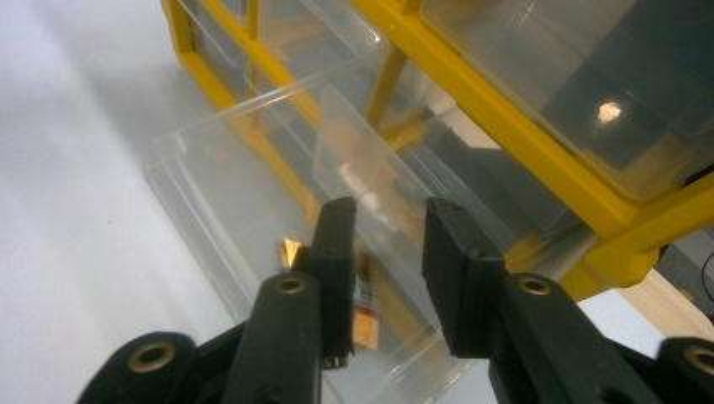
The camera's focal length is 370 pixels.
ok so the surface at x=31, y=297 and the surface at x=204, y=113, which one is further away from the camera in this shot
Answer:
the surface at x=204, y=113
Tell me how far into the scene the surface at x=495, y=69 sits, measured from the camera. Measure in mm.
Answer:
141 mm
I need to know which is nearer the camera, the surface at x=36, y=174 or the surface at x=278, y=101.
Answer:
the surface at x=278, y=101
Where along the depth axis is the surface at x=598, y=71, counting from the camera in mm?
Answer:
116 mm
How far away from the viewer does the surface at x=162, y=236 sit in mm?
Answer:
298 mm
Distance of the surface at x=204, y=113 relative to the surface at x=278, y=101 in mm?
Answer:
263 mm
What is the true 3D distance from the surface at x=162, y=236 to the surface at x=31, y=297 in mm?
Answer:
91 mm
